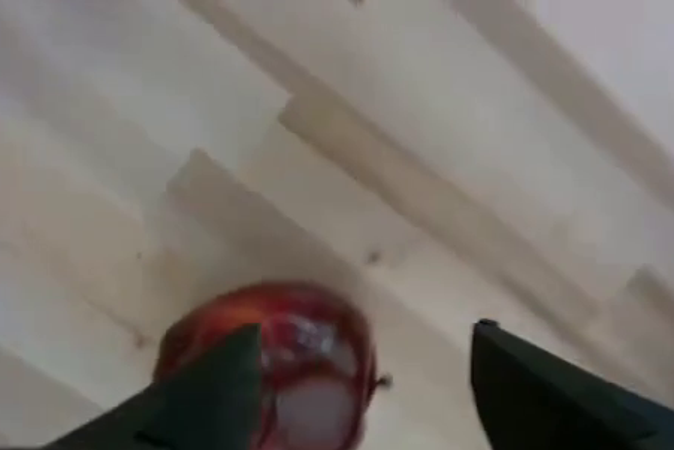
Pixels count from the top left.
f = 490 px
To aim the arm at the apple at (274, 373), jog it 3.0cm to the left and 4.0cm down.
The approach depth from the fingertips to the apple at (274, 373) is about 5.1cm.
